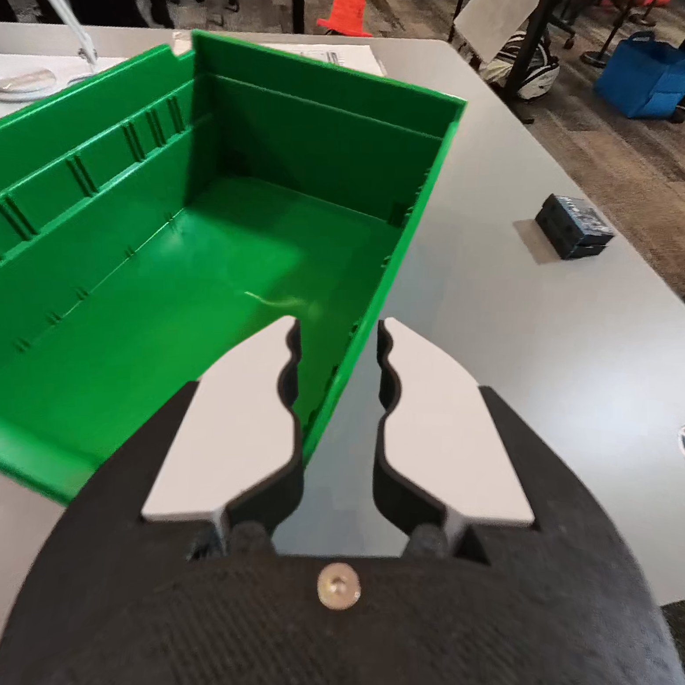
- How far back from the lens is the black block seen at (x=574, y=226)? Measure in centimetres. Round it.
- Looks like 30 centimetres.
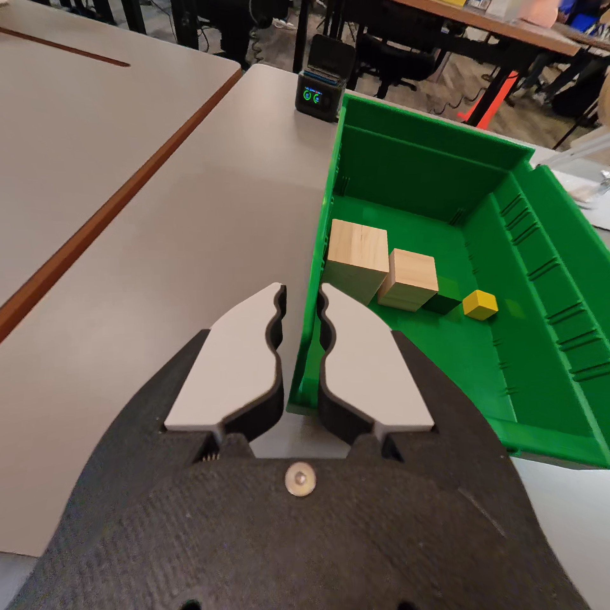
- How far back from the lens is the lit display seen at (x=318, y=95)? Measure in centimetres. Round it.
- Looks like 42 centimetres.
